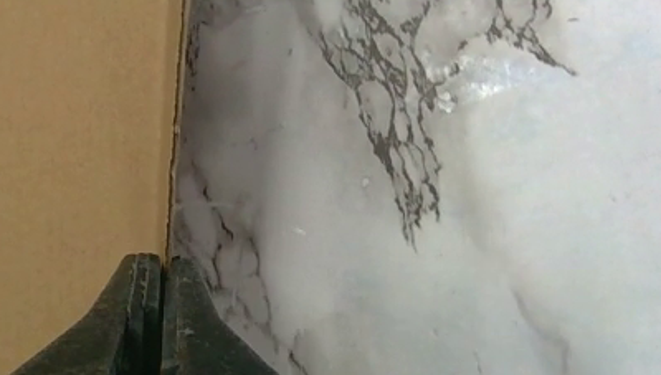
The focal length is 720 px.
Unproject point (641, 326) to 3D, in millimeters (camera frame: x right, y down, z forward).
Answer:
(74, 34, 191)

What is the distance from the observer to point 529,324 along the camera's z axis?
195 millimetres

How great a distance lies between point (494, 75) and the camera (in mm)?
197

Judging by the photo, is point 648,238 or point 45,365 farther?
point 648,238

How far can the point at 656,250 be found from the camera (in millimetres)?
191

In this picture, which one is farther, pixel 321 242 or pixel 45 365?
pixel 321 242

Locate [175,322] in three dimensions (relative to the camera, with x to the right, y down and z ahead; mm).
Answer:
(-22, 19, 101)

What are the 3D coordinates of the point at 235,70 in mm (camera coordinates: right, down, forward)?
(-28, -34, 208)

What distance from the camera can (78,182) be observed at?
181 mm

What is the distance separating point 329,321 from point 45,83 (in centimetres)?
10.1

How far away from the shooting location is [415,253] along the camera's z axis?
200mm

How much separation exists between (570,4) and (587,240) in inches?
2.34

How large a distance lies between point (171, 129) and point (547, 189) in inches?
3.80

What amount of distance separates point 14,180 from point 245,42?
7.7 centimetres

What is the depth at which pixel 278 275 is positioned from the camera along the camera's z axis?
205 millimetres

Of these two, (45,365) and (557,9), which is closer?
(45,365)

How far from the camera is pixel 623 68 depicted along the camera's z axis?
7.57 inches

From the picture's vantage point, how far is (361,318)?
7.95 inches

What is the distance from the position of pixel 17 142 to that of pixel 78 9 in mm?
41

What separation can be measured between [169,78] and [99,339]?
9.4 cm

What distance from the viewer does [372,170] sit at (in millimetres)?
201
